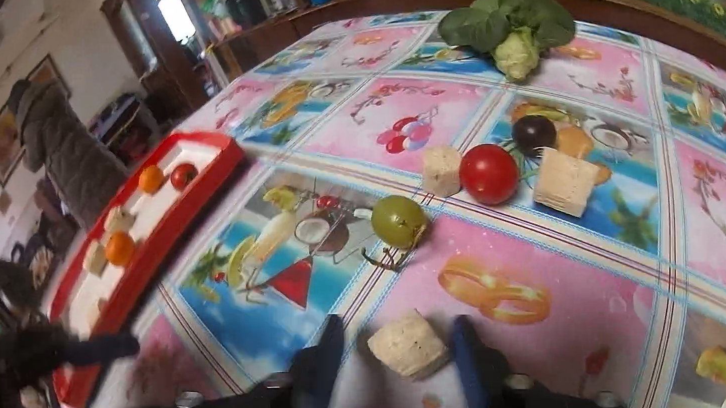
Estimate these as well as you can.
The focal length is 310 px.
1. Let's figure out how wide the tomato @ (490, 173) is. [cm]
approximately 3.1 centimetres
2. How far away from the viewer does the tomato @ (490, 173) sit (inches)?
approximately 5.6 inches
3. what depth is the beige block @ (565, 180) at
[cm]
approximately 12.9 centimetres
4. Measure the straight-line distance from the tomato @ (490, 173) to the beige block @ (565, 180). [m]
approximately 0.038 metres
